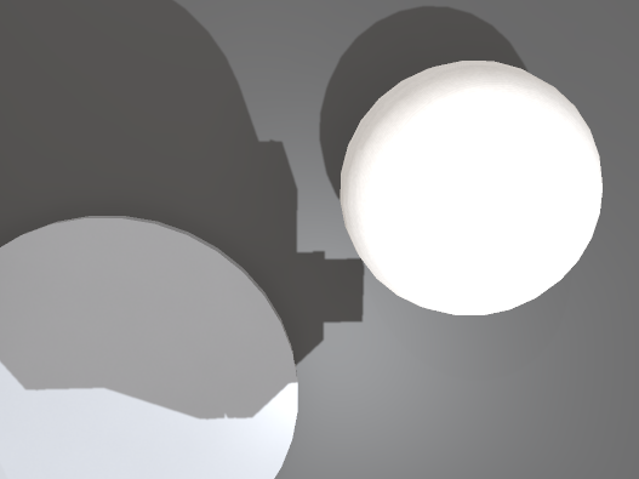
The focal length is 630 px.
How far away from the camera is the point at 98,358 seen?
0.170 metres

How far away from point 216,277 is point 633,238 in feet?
0.385

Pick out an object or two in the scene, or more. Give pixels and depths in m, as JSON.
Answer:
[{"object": "ball", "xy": [471, 188], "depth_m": 0.116}, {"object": "coaster", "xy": [107, 376], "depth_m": 0.172}]

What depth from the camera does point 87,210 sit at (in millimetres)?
166

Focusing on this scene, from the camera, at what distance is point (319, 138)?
0.167 m

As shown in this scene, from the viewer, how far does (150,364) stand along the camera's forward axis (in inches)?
6.77

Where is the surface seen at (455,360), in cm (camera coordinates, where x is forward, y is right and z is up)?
(18.2, 3.9, -3.5)

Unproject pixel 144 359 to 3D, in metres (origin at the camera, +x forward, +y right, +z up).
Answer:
(0.172, -0.048, -0.033)

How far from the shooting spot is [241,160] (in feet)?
0.547

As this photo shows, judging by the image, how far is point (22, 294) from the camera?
16.6 centimetres

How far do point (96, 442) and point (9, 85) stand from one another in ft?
0.326

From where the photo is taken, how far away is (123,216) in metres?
0.166

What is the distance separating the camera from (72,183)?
0.165 metres
